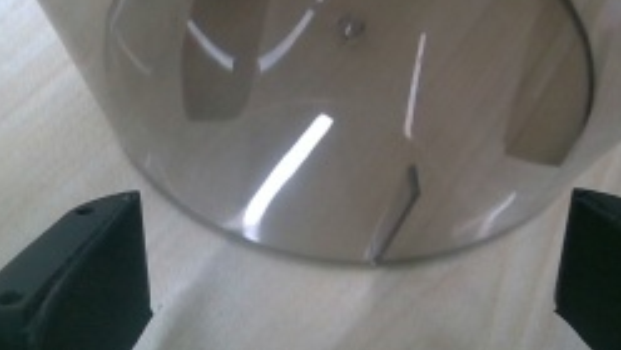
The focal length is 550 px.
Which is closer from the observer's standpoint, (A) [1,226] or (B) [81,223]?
(B) [81,223]

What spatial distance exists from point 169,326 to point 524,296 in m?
0.081

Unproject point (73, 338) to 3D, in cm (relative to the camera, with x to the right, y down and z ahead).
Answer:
(-3.1, 2.2, 7.0)

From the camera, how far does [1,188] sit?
0.131m

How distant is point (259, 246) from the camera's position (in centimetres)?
12.9

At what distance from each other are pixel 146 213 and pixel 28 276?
0.209ft

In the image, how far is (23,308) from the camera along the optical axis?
61 millimetres

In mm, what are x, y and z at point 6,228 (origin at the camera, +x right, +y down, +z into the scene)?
(-72, 13, 127)

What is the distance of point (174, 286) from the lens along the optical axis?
12.3 cm

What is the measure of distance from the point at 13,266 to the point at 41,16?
4.48 inches

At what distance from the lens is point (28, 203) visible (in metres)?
0.130

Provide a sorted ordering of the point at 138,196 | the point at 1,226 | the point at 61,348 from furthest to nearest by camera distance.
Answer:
the point at 1,226
the point at 138,196
the point at 61,348

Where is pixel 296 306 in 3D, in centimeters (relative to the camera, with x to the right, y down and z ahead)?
(-0.3, 3.0, 12.2)

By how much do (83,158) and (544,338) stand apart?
0.119 meters

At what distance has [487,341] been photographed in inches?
4.76

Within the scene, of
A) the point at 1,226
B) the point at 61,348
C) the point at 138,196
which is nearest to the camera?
the point at 61,348

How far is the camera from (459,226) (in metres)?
0.134

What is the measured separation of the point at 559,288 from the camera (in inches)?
3.83

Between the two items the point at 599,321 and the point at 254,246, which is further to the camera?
the point at 254,246

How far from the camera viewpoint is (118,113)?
14.3cm

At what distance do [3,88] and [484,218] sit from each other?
131mm

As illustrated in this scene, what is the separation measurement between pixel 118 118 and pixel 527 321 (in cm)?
11.2
